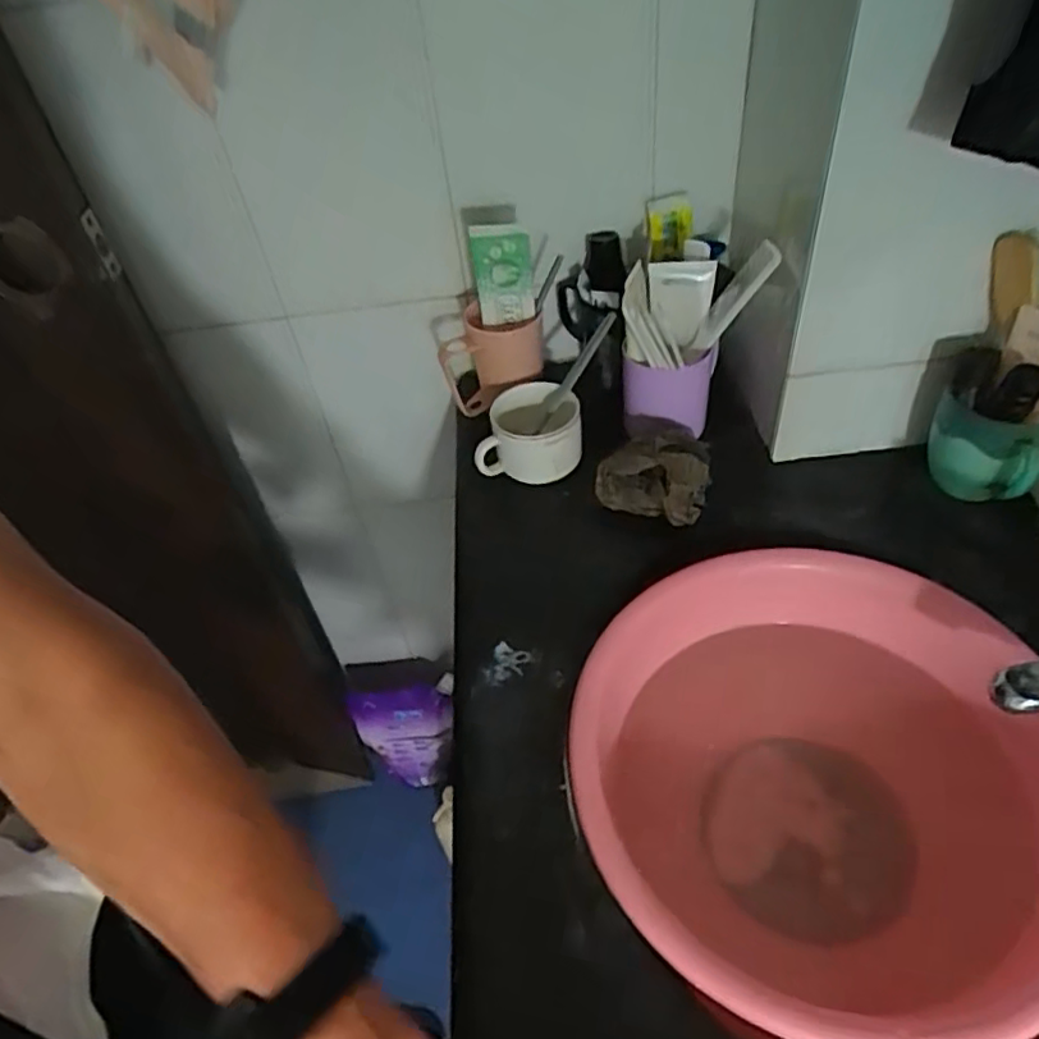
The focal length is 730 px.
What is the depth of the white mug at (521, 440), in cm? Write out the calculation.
Edge pixels: (474, 451), (582, 451)
Physical size ≈ 10.8 cm
Size in the image = 582 - 474 = 108 px
Distance from the camera = focal length * physical size / size in the image = 730 * 10.8 / 108 = 73.0 cm
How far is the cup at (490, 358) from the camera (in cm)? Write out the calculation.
Edge pixels: (473, 299), (473, 417)
Physical size ≈ 12.3 cm
Size in the image = 417 - 299 = 118 px
Distance from the camera = focal length * physical size / size in the image = 730 * 12.3 / 118 = 76.1 cm
